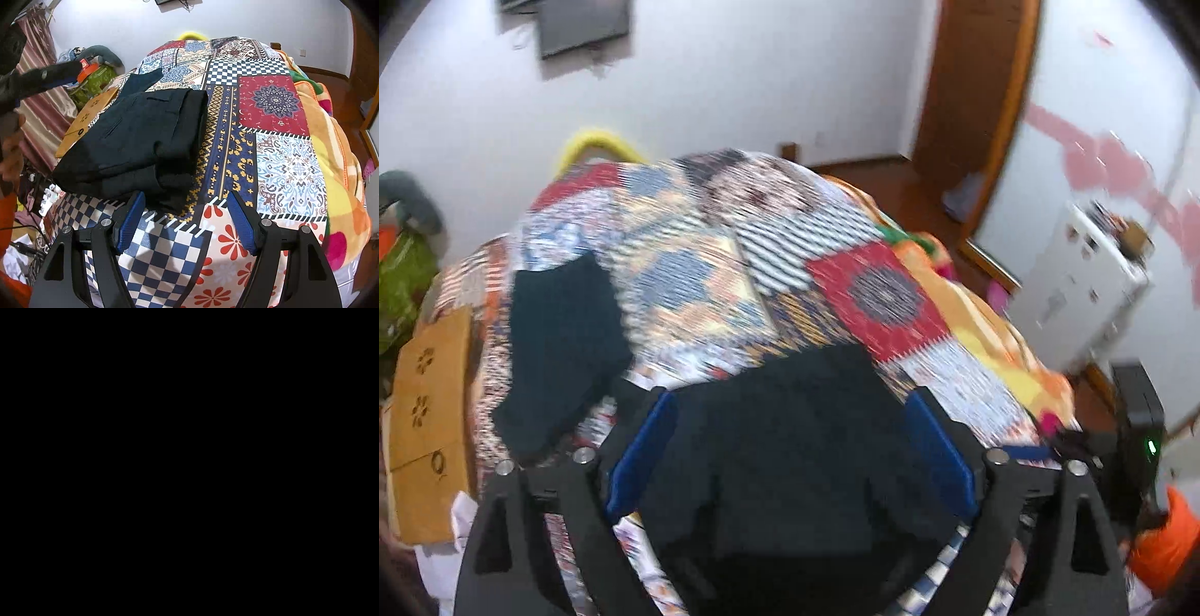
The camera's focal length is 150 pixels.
Query: Looking at this photo, what's the depth of the patchwork bedspread at 272,104 in mm? Use a full sentence.
Result: From the lens, the patchwork bedspread at 272,104 is about 278 mm away.
Query: how far away is the brown cardboard folder at 88,118 from the patchwork bedspread at 272,104
Report lengths in mm. Use a full sentence.
Result: The distance from the patchwork bedspread at 272,104 to the brown cardboard folder at 88,118 is 865 mm.
Query: How distant is the surface at 90,217 from the surface at 94,69 in mm? Use a full sentence.
Result: As the crow flies, the surface at 94,69 to the surface at 90,217 is 1745 mm.
